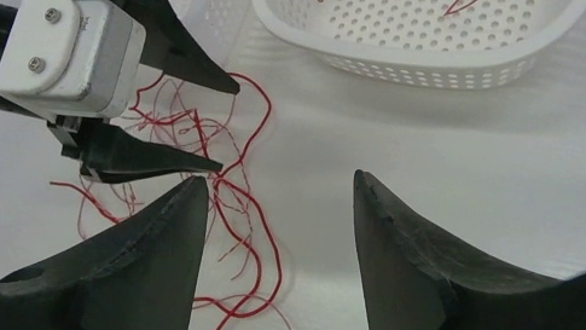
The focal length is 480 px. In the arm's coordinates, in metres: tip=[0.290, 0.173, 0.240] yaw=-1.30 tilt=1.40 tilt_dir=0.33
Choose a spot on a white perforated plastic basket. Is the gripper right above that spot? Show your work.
White perforated plastic basket: at (388, 29)
Where the gripper would land: (405, 298)
Error right in the image ≈ 0.016 m, after correcting for the viewing angle (in raw pixels, the point is left of the landing spot)
Error up in the image ≈ 0.218 m
Image right, in the arm's axes = (cos(yaw), sin(yaw)) = (cos(-1.30), sin(-1.30)) = (0.267, -0.964)
Image up, in the arm's axes = (-sin(yaw), cos(yaw)) = (0.964, 0.267)
Move = error right * image right + error up * image up = 0.016 * (0.267, -0.964) + 0.218 * (0.964, 0.267) = (0.214, 0.043) m
New position = tip + move = (0.290, 0.173) + (0.214, 0.043) = (0.504, 0.216) m
Distance to move = sqrt(0.214^2 + 0.043^2) = 0.218 m
Lined up (within 0.02 m)? 0.218 >= 0.02, so no
